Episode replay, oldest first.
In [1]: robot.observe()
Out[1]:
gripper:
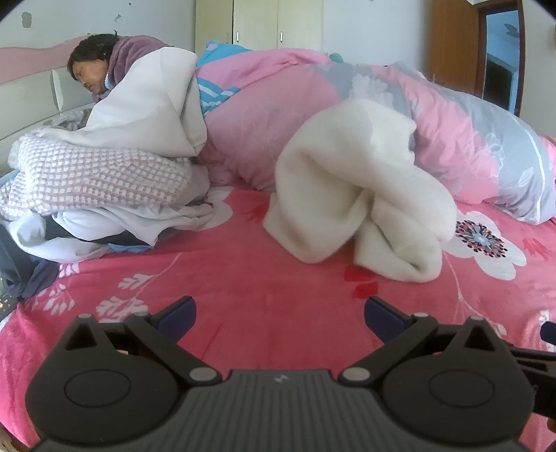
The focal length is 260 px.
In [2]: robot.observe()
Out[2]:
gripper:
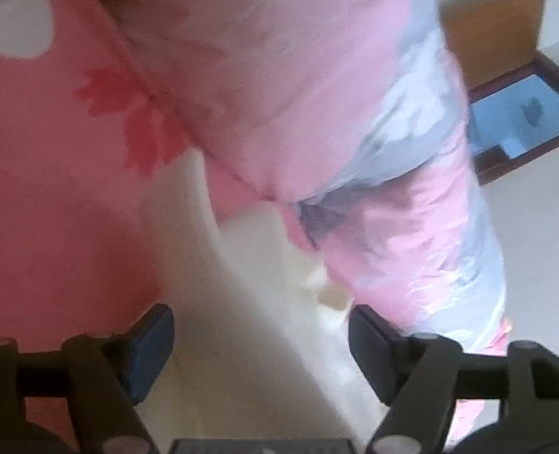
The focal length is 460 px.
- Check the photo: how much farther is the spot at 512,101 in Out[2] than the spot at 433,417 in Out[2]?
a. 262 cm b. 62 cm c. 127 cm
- a
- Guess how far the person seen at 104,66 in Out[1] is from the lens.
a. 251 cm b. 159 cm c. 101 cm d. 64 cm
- d
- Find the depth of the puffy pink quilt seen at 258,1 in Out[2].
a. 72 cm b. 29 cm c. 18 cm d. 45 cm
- b
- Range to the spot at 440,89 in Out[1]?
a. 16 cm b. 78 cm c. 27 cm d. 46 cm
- d
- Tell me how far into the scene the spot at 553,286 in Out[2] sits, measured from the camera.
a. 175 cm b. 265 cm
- a
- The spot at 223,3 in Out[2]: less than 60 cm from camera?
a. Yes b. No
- a
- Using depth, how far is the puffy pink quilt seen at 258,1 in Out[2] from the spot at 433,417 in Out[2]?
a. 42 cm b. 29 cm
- b
